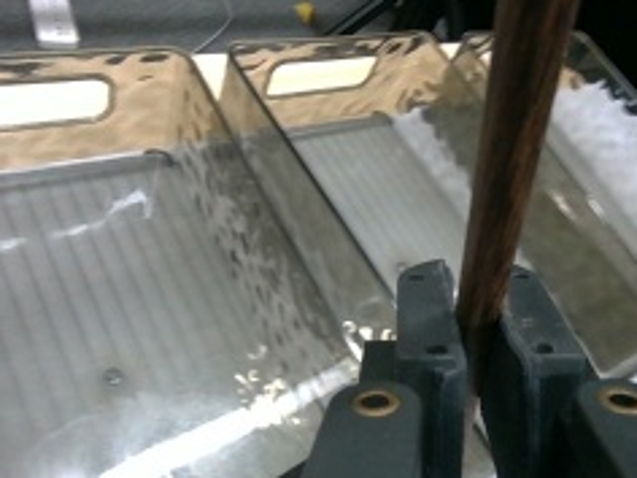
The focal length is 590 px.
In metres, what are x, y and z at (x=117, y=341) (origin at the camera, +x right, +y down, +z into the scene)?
(-0.094, 0.049, 0.295)

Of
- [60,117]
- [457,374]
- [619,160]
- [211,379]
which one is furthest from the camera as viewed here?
[619,160]

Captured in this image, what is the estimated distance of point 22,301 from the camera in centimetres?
29.4

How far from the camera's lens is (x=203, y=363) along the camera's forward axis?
0.982ft

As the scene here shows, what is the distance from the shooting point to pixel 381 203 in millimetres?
404

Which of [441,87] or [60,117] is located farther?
[441,87]

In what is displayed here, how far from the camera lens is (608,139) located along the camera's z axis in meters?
0.493

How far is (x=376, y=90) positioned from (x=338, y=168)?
0.229 feet

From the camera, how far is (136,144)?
0.358m

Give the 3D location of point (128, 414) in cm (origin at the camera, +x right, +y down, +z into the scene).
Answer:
(-8.4, 7.9, 27.6)

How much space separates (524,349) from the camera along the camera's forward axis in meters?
0.077

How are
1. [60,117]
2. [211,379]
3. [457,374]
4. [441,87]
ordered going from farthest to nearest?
[441,87]
[60,117]
[211,379]
[457,374]

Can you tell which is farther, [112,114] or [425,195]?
[425,195]

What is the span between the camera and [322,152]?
1.364ft

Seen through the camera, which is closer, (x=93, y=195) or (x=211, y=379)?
(x=211, y=379)

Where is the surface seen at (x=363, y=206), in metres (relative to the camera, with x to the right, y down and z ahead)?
(0.031, -0.022, 0.396)

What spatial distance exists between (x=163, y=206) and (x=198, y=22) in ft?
4.136

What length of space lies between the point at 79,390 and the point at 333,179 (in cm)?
20.2

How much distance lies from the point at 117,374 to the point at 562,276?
0.858 feet

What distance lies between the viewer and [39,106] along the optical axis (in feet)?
1.013

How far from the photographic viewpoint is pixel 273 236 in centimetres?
27.9

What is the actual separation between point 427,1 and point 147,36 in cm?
65.6

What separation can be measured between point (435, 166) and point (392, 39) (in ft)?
0.316
